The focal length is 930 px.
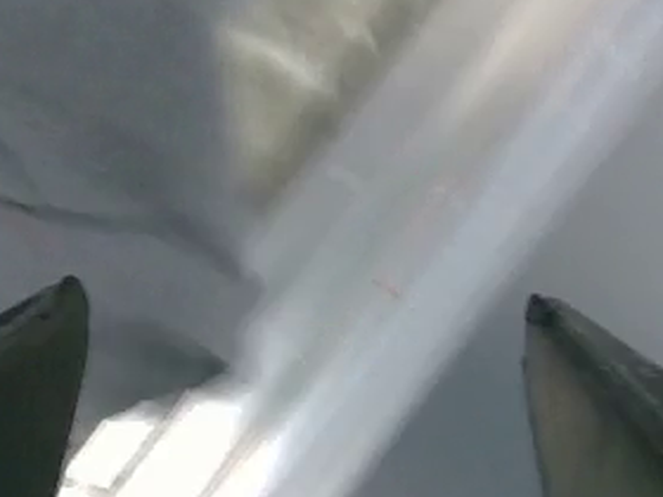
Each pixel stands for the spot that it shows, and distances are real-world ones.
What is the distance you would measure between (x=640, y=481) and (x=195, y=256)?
0.187m

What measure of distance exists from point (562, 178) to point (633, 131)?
0.038m

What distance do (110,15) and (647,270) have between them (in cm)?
24.4

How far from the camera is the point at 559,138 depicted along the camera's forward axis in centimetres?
32.8

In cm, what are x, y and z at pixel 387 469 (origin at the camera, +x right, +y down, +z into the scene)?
(2.0, 7.8, 33.1)

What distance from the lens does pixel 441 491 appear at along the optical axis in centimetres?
34.9

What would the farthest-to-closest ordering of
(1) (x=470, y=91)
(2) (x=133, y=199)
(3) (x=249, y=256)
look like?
(1) (x=470, y=91) → (3) (x=249, y=256) → (2) (x=133, y=199)

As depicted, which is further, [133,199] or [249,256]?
[249,256]

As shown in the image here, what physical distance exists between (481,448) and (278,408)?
9.6cm

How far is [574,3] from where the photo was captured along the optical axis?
31.3 centimetres

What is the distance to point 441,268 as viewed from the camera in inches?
12.42

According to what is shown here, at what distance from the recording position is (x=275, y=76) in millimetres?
262

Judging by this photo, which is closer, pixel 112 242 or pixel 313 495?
pixel 112 242

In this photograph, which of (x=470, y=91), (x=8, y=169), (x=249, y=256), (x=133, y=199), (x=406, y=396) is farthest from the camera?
(x=406, y=396)

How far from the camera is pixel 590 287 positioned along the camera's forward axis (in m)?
0.360

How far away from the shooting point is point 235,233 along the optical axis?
0.270 metres

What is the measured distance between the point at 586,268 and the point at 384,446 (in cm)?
10.4

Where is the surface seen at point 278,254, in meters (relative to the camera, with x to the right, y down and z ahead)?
(-0.016, 0.001, 0.279)

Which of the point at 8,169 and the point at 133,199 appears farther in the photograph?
the point at 133,199

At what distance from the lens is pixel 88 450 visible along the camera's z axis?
265 mm

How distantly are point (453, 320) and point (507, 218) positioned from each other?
4.0cm

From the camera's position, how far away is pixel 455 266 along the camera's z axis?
1.047ft

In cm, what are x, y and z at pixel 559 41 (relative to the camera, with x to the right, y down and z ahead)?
(7.9, -7.1, 31.5)
